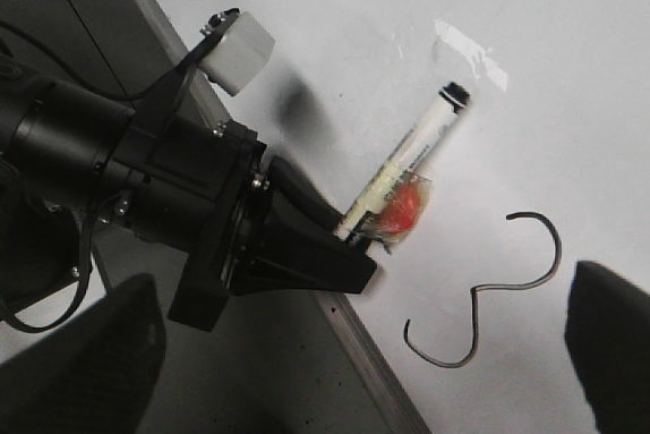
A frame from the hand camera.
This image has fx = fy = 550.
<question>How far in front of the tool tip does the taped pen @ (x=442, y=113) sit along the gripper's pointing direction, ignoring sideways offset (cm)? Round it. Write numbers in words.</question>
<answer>Eighteen centimetres.</answer>
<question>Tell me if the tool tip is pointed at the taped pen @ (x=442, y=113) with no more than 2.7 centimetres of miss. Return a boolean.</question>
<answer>False</answer>
